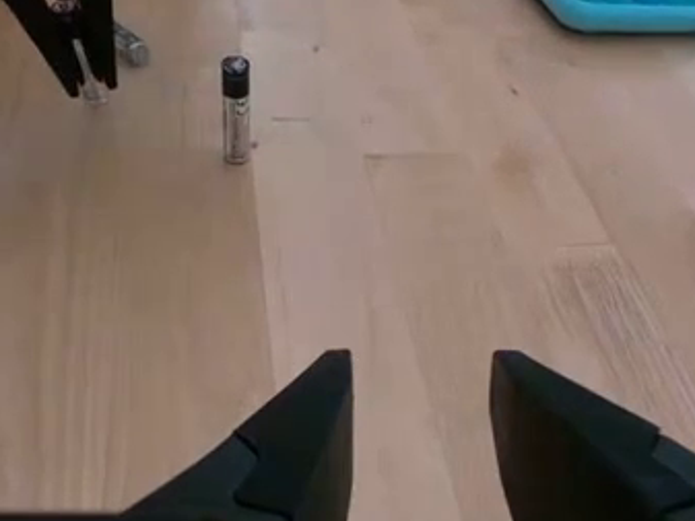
Hooking the small dark cylindrical battery seen at (238, 134) and towing it rightward across the picture would take it which way, away from the centre or toward the centre?

toward the centre

To come at the small dark cylindrical battery seen at (238, 134) from its side facing away from the gripper, should you approach it from its right or left, in the camera's view?

left

